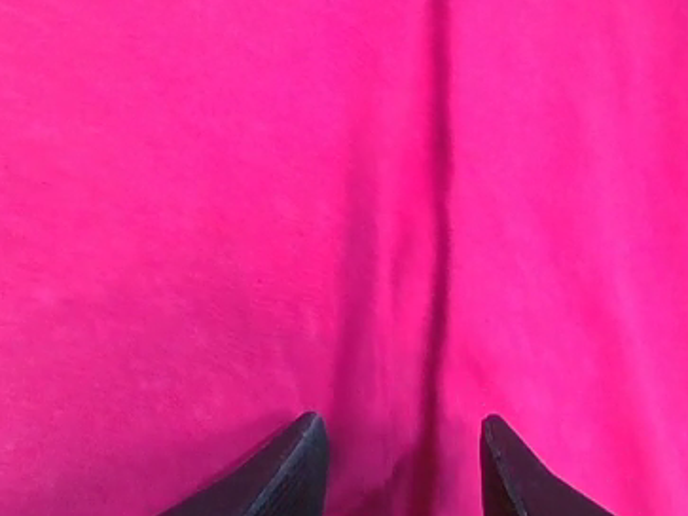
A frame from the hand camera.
Laterally, the cloth at (194,158) lies away from the gripper tips by 39 mm left.
